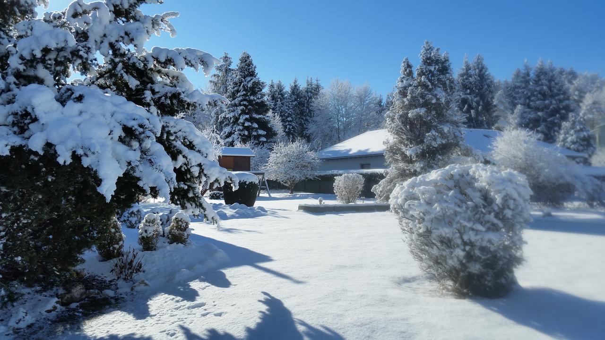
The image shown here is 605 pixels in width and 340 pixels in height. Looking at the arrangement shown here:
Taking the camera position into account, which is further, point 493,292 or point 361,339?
point 493,292

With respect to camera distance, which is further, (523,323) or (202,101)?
(202,101)

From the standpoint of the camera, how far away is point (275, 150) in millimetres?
31875

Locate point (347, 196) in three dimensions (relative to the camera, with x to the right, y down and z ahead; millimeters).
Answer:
(2340, 1385, 17578)

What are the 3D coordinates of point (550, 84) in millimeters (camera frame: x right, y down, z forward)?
(17022, -5879, 23234)

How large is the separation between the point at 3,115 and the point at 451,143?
1717cm

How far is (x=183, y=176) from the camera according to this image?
466 centimetres

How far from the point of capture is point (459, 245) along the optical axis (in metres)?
3.87

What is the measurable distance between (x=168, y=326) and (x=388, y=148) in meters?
16.3

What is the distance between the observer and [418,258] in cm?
436

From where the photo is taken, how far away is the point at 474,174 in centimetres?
417

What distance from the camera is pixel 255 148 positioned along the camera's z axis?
37.6 m

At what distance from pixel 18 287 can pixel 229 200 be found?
41.6 ft

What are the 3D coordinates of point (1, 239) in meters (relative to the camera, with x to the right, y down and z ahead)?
(-2.92, 0.68, 3.29)

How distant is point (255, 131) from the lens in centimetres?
3941

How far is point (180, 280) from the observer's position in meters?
5.18

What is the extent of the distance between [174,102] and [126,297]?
2.76m

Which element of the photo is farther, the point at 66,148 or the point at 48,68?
the point at 48,68

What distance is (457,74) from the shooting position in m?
40.8

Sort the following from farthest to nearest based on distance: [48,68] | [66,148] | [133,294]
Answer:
[133,294], [48,68], [66,148]

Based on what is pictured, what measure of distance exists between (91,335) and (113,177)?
5.70ft

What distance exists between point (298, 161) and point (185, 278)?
2420 centimetres

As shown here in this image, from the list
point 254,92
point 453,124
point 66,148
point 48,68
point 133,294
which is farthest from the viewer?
point 254,92
